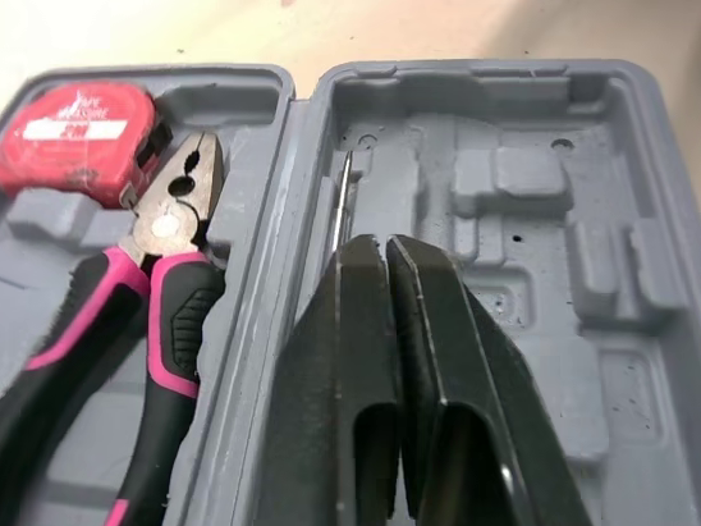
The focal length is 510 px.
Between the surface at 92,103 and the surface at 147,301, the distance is 0.087 metres.
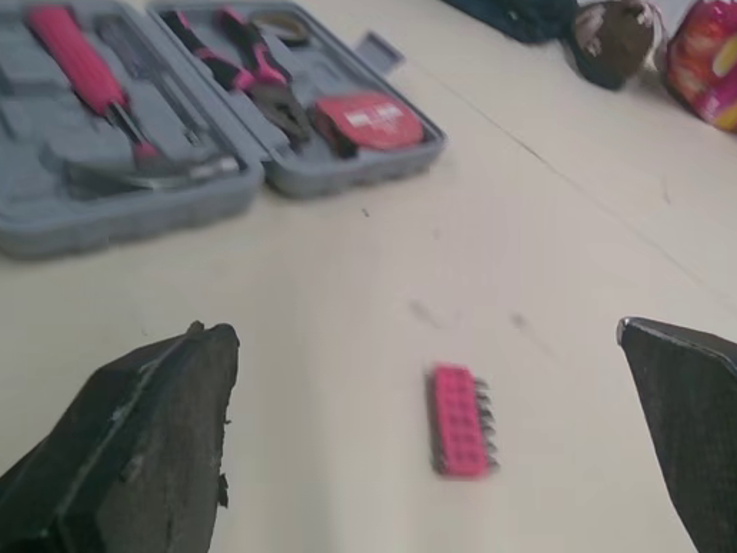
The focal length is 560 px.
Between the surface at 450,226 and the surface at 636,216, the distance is 0.164 metres.
